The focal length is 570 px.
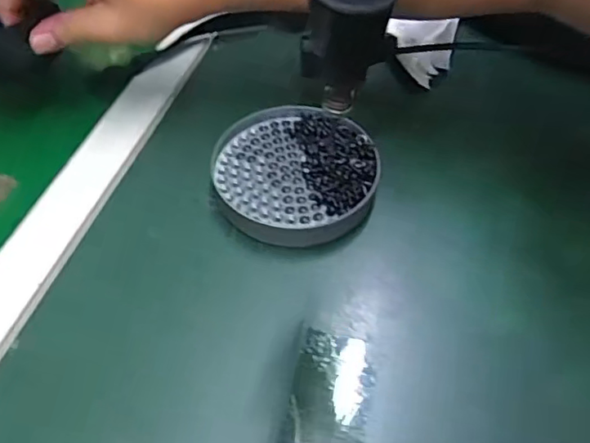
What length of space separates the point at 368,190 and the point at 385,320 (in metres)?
0.087

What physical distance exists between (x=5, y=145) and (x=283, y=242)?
29.2cm

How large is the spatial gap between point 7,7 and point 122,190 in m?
0.136

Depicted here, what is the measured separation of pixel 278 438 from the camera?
0.969 feet

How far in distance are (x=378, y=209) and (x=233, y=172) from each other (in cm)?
10.4

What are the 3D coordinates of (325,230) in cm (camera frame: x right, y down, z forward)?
(2.0, 0.6, 36.9)

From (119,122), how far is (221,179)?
0.102m

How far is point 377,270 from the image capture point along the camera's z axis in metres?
0.358

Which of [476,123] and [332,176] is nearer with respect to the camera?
[332,176]

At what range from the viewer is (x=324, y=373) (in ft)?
1.043

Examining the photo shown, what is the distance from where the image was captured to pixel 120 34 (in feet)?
1.265

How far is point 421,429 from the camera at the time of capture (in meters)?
0.303

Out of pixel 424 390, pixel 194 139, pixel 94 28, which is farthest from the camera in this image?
pixel 194 139

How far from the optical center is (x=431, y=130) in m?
0.449

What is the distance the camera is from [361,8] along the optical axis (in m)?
0.207

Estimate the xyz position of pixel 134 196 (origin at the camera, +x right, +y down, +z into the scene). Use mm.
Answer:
(-112, -17, 397)

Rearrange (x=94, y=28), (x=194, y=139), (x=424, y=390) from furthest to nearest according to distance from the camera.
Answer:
1. (x=194, y=139)
2. (x=94, y=28)
3. (x=424, y=390)

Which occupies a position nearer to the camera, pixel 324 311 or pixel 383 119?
pixel 324 311

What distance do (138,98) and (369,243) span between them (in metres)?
0.222

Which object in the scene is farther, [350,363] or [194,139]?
[194,139]

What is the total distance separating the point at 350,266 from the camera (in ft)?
1.181

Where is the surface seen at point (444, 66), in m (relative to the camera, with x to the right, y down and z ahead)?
(0.124, -0.129, 0.476)

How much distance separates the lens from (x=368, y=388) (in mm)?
312
